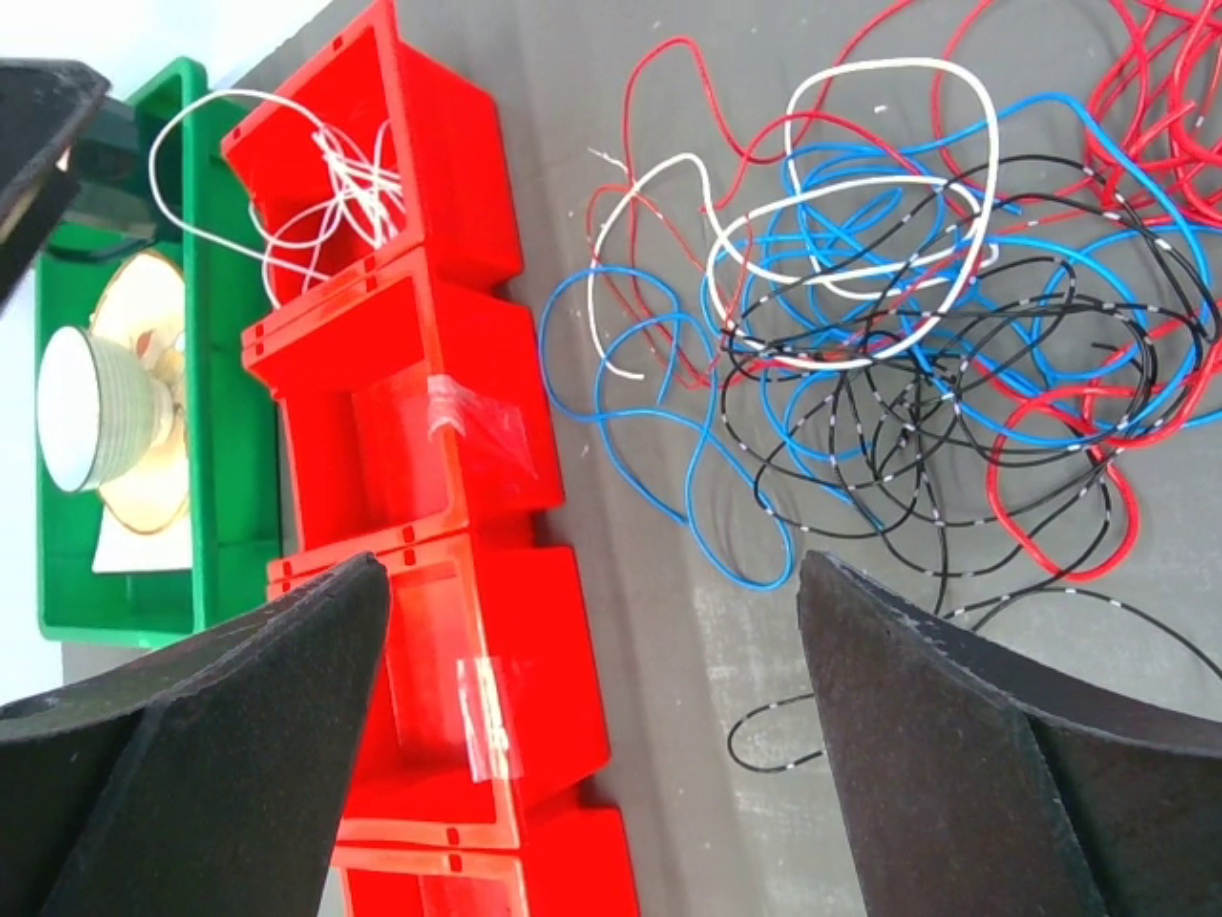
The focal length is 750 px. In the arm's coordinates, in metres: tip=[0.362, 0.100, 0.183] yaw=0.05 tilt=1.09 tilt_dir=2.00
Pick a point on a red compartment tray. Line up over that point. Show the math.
Red compartment tray: pixel (485, 725)
Going straight down, the gripper lands at: (850, 554)
Error right in the picture: about -0.114 m
Error up in the picture: about -0.065 m
Picture right, in the arm's axes = (cos(yaw), sin(yaw)) = (cos(0.05), sin(0.05)) = (0.999, 0.050)
Picture up, in the arm's axes = (-sin(yaw), cos(yaw)) = (-0.050, 0.999)
Move = error right * picture right + error up * picture up = -0.114 * (0.999, 0.050) + (-0.065) * (-0.050, 0.999) = (-0.111, -0.071) m
New position = tip + move = (0.362, 0.100) + (-0.111, -0.071) = (0.251, 0.029) m
Distance to move = sqrt((-0.111)^2 + (-0.071)^2) = 0.132 m
Lined up before the move (within 0.02 m)? 0.132 >= 0.02, so no
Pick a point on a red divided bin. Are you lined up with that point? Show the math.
Red divided bin: pixel (405, 383)
Going straight down, the gripper lands at: (850, 554)
Error right in the picture: about -0.246 m
Error up in the picture: about 0.091 m
Picture right, in the arm's axes = (cos(yaw), sin(yaw)) = (cos(0.05), sin(0.05)) = (0.999, 0.050)
Picture up, in the arm's axes = (-sin(yaw), cos(yaw)) = (-0.050, 0.999)
Move = error right * picture right + error up * picture up = -0.246 * (0.999, 0.050) + 0.091 * (-0.050, 0.999) = (-0.250, 0.079) m
New position = tip + move = (0.362, 0.100) + (-0.250, 0.079) = (0.112, 0.179) m
Distance to move = sqrt((-0.250)^2 + 0.079^2) = 0.262 m
Lined up (within 0.02 m)? 0.262 >= 0.02, so no
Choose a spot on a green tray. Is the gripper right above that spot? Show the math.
Green tray: pixel (231, 539)
Going straight down, the gripper lands at: (850, 554)
Error right in the picture: about -0.366 m
Error up in the picture: about 0.002 m
Picture right, in the arm's axes = (cos(yaw), sin(yaw)) = (cos(0.05), sin(0.05)) = (0.999, 0.050)
Picture up, in the arm's axes = (-sin(yaw), cos(yaw)) = (-0.050, 0.999)
Move = error right * picture right + error up * picture up = -0.366 * (0.999, 0.050) + 0.002 * (-0.050, 0.999) = (-0.366, -0.016) m
New position = tip + move = (0.362, 0.100) + (-0.366, -0.016) = (-0.004, 0.084) m
Distance to move = sqrt((-0.366)^2 + (-0.016)^2) = 0.366 m
Lined up (within 0.02 m)? 0.366 >= 0.02, so no
